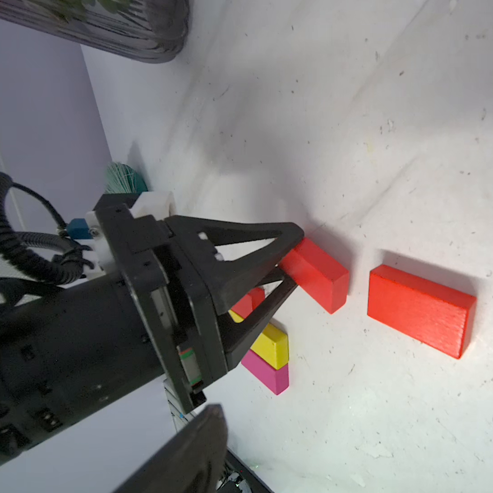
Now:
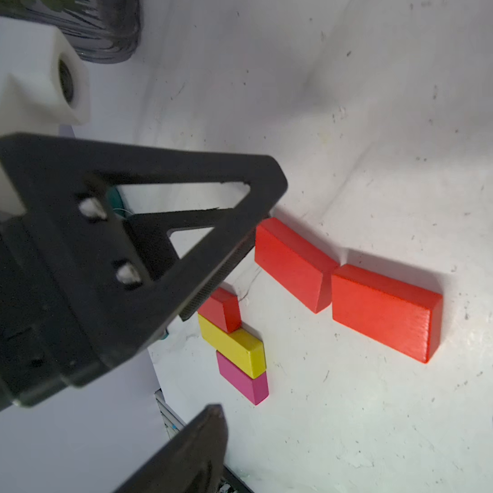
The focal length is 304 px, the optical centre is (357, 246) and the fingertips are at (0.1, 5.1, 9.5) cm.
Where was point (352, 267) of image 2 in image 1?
[387, 267]
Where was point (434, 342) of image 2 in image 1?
[466, 339]
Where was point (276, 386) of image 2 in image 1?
[297, 378]
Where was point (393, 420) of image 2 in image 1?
[416, 413]
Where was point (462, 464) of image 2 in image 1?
[483, 455]
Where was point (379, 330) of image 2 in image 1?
[413, 326]
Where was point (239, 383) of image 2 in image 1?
[261, 373]
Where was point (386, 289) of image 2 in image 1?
[423, 289]
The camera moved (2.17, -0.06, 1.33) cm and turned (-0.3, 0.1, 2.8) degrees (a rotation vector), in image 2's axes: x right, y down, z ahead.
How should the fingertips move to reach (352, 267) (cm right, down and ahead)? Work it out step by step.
In image 1: (387, 267)
Lens distortion: small
Without the rotation = (387, 267) rotated by (0.3, -0.1, -2.8) degrees = (387, 264)
Disparity in x = 387 − 352 = 35 px
Pixels from centre = 387 − 357 = 30 px
Depth = (focal length × move right − pixels from centre × move ahead) / disparity = (304 × 2.17 − 30 × 1.33) / 35 = (659.68 − 39.9) / 35 = 619.78 / 35 = 17.7 cm
Right of the camera = (x − centre x) × depth / focal length = (352 − 357) × 17.7 / 304 = -0.3 cm
Down from the camera = (y − centre y) × depth / focal length = (267 − 246) × 17.7 / 304 = 1.2 cm
Offset = (right, down, depth) − fingertips = (-0.3, 1.2, 17.7) − (0.1, 5.1, 9.5) = (-0.4, -3.9, 8.2) cm
Between the fingers? no
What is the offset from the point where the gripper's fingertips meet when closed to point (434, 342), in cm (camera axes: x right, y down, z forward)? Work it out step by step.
In image 1: (466, 339)
Lens distortion: small
Without the rotation = (466, 339) rotated by (0.3, -0.1, -2.8) degrees = (470, 332)
Disparity in x = 470 − 434 = 36 px
Pixels from centre = 470 − 357 = 113 px
Depth = (focal length × move right − pixels from centre × move ahead) / disparity = (304 × 2.17 − 113 × 1.33) / 36 = (659.68 − 150.29) / 36 = 509.39 / 36 = 14.1 cm
Right of the camera ≈ 3.6 cm
Down from the camera ≈ 4.2 cm
Offset = (right, down, depth) − fingertips = (3.6, 4.2, 14.1) − (0.1, 5.1, 9.5) = (3.5, -0.9, 4.6) cm
Between the fingers? no
